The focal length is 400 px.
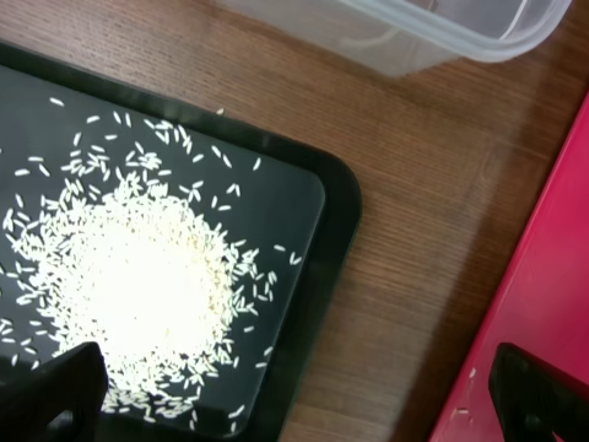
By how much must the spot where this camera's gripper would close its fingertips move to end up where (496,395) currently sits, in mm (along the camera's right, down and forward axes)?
(47, 7, -3)

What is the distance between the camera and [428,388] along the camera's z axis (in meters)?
0.243

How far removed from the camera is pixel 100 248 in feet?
0.687

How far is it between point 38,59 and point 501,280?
0.273 meters

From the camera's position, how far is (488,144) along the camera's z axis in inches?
8.65

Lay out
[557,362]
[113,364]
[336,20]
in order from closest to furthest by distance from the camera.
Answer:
1. [336,20]
2. [113,364]
3. [557,362]

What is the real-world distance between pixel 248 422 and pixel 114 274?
0.116 metres

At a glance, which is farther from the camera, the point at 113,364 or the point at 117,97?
the point at 113,364

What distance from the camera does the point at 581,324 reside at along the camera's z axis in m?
0.241

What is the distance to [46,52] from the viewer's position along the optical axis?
0.195 metres

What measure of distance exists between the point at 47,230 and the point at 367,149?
0.173 m

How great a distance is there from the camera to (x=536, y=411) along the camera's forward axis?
7.7 centimetres

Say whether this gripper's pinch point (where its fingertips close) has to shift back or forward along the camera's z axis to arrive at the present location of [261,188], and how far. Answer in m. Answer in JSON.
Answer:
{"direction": "forward", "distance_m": 0.116}

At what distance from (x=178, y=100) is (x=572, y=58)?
21.4cm

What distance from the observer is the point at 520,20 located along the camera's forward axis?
11.6 cm

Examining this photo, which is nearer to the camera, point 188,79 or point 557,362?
point 188,79

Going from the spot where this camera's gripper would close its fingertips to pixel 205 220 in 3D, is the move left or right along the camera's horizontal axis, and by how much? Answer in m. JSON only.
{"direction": "left", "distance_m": 0.047}

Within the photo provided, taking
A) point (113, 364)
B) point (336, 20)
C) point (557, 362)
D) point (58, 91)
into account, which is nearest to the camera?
point (336, 20)

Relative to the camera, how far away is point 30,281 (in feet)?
0.688

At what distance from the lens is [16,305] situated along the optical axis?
0.694 feet

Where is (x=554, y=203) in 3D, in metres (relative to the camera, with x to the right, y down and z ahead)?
(0.151, -0.010, 0.227)

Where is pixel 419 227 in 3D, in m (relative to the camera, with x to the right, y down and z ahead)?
(0.071, 0.004, 0.225)

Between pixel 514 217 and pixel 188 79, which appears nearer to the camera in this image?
pixel 188 79

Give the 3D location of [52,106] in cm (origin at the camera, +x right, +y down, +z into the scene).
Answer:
(-11.9, -5.6, 19.6)

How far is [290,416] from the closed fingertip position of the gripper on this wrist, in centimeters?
16.7

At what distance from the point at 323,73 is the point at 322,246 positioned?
0.299 ft

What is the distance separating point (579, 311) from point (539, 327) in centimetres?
2.7
